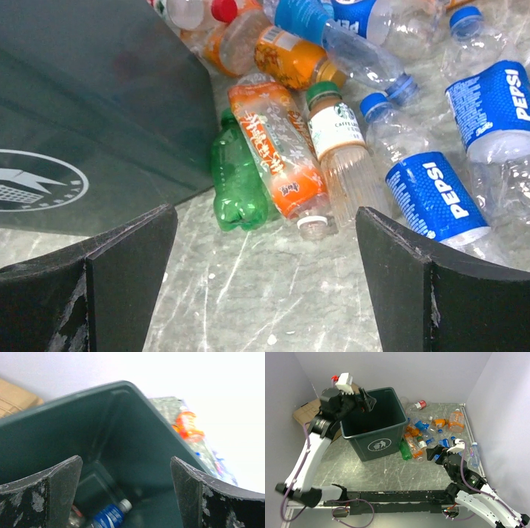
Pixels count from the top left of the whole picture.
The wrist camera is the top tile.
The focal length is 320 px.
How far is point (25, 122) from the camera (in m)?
0.235
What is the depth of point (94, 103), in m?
0.250
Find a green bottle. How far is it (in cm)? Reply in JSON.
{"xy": [237, 180], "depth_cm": 36.3}
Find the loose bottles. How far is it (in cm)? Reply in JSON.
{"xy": [432, 194], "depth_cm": 26.1}
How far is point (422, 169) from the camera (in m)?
0.273
